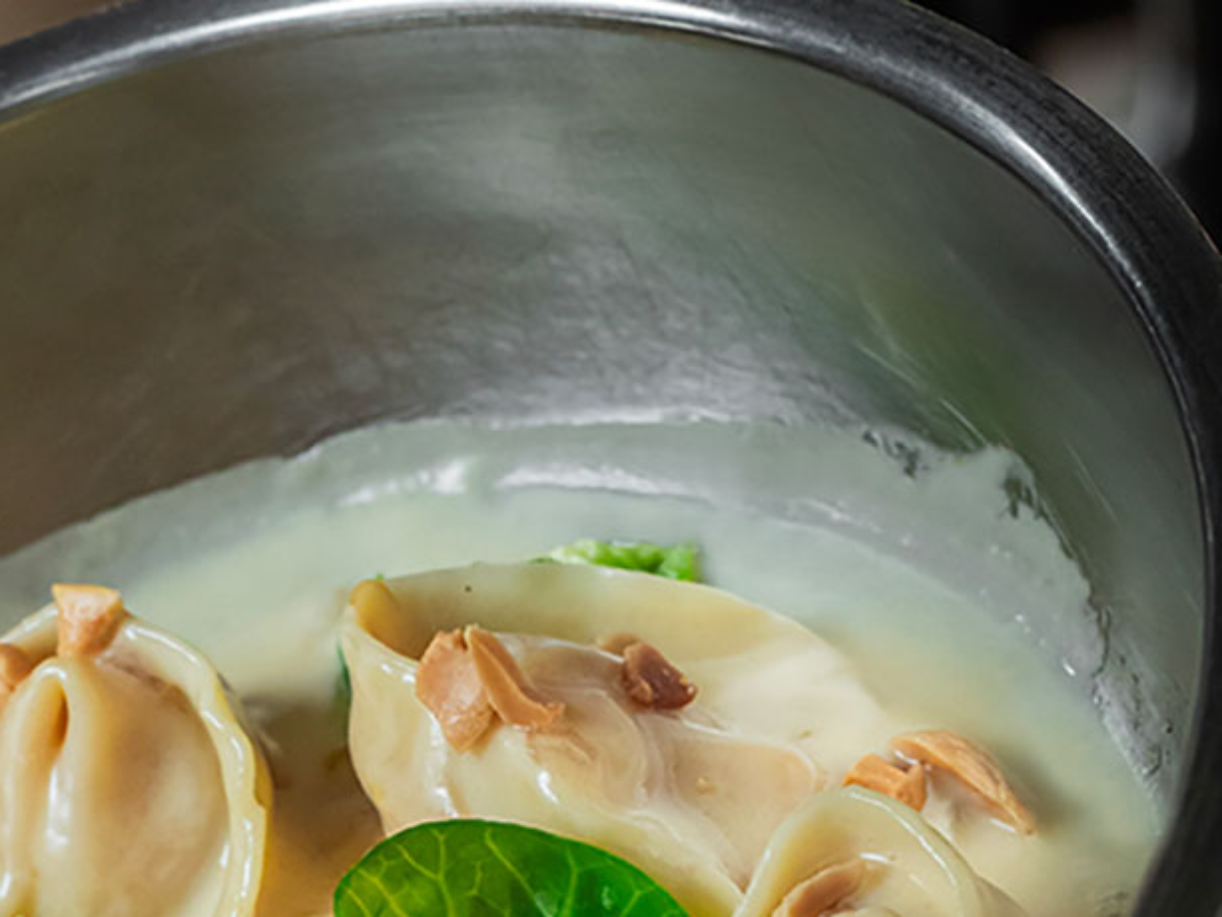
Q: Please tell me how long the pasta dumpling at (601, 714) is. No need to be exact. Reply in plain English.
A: 0.06 m.
